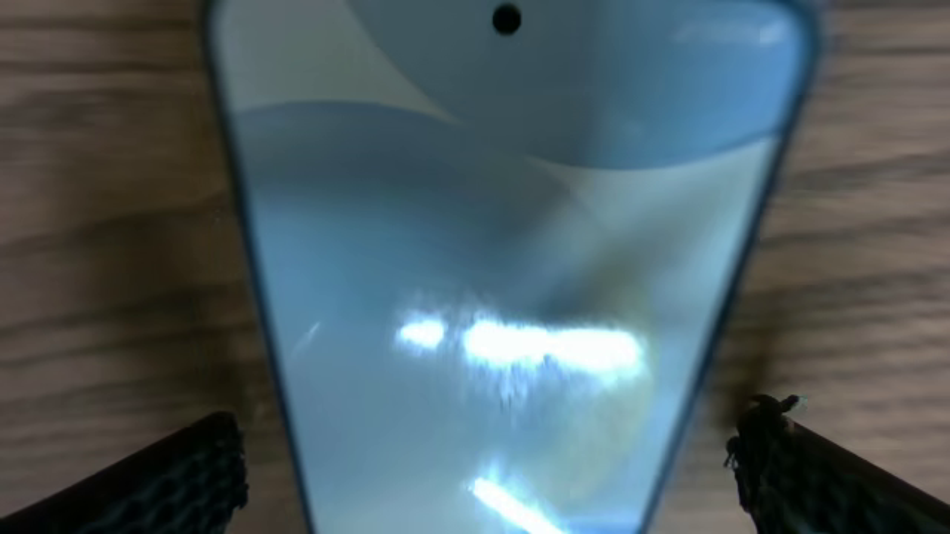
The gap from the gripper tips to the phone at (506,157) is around 5.6 cm.
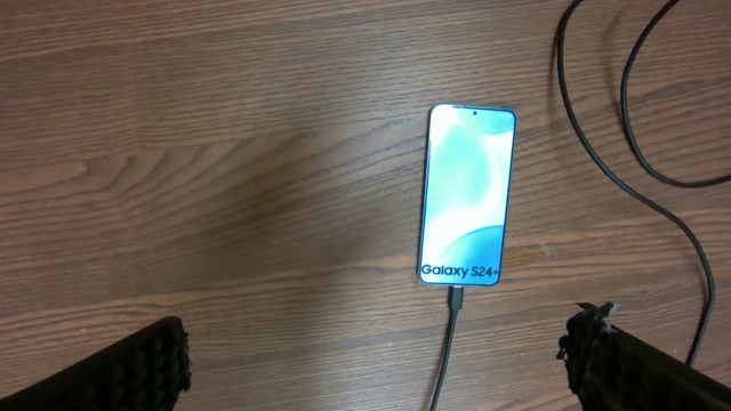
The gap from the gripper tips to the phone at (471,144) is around 25.8 cm.
